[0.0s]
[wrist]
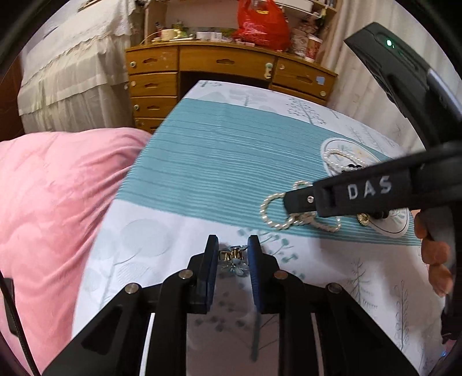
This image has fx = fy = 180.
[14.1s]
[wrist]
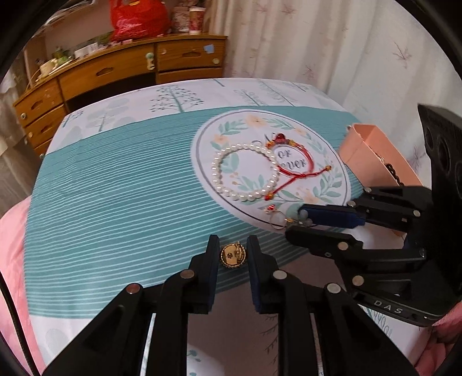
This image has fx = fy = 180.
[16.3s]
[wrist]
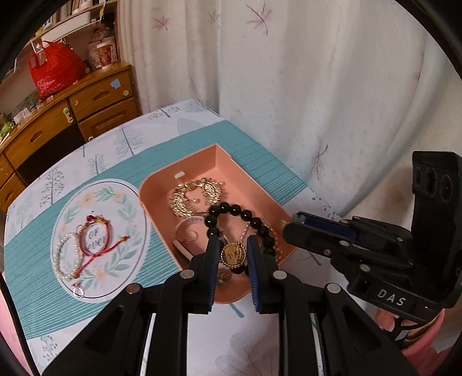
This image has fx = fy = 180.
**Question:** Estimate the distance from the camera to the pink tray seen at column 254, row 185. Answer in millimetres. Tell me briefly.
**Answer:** It's roughly 217mm from the lens.

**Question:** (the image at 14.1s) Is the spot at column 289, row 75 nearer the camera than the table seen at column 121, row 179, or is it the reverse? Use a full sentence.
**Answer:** The closer one is the table seen at column 121, row 179.

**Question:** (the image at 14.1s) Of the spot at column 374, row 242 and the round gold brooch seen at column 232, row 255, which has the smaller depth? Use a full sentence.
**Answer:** The round gold brooch seen at column 232, row 255 is closest.

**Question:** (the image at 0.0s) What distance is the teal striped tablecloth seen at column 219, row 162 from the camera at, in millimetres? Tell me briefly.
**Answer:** Around 188mm.

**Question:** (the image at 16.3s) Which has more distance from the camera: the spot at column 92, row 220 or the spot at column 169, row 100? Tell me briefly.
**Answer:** Probably the spot at column 169, row 100.

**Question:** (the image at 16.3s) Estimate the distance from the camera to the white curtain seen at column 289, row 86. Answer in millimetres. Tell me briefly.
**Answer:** I'd estimate 227mm.

